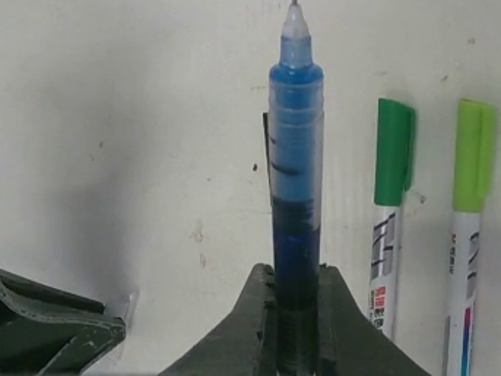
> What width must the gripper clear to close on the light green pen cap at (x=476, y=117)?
1.3 cm.
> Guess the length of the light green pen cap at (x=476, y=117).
3.9 cm.
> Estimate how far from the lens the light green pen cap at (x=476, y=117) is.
20.4 cm.
